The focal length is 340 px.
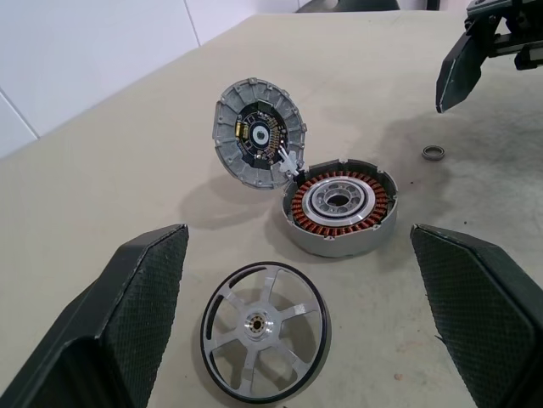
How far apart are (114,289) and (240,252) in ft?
0.702

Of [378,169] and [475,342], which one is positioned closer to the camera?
[475,342]

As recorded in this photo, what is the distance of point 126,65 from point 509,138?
58.6cm

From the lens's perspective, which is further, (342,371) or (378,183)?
(378,183)

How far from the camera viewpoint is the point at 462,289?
0.077m

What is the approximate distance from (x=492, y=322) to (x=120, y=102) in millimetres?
607

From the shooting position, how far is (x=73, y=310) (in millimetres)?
62

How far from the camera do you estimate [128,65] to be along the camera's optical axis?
1.947 ft

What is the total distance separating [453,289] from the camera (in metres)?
0.081

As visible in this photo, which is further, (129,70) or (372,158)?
(129,70)

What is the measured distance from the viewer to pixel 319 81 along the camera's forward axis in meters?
0.451

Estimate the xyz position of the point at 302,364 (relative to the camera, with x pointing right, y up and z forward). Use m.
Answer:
(0.017, -0.086, 0.184)

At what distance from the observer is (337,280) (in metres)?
0.240

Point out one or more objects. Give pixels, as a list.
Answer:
- small metal ring (433, 151)

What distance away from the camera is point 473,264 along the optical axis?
73 millimetres

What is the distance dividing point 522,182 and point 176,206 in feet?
0.985

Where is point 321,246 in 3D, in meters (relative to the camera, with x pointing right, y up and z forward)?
(0.036, -0.029, 0.246)

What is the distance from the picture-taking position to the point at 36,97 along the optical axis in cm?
50.0
